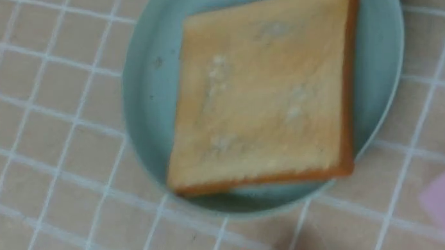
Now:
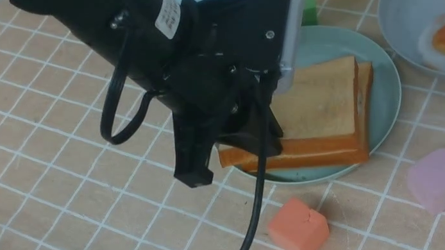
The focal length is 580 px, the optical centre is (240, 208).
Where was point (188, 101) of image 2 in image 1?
moved
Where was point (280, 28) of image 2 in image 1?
moved
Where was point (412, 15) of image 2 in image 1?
out of view
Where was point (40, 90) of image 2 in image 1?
out of view
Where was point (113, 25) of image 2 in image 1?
moved
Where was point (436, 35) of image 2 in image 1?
out of view
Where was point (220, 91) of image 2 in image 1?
moved
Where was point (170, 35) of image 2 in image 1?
moved
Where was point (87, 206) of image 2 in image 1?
out of view
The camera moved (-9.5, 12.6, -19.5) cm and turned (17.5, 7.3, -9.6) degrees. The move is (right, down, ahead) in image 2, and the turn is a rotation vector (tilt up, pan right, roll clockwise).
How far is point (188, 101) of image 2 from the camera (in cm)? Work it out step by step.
Same point in image 1: it moved, so can't triangulate
Depth ≈ 39.5 cm
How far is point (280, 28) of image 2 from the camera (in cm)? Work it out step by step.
Same point in image 1: it moved, so can't triangulate
Depth ≈ 36.9 cm
